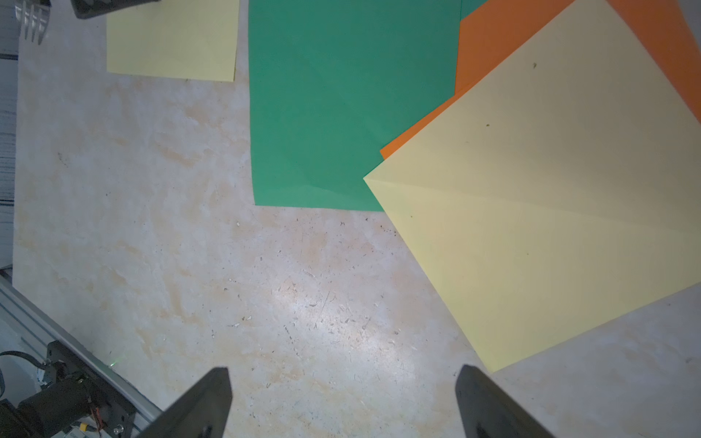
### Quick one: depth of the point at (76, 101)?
About 33.0 cm.

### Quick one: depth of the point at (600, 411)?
About 19.2 cm.

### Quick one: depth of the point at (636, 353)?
About 18.0 cm.

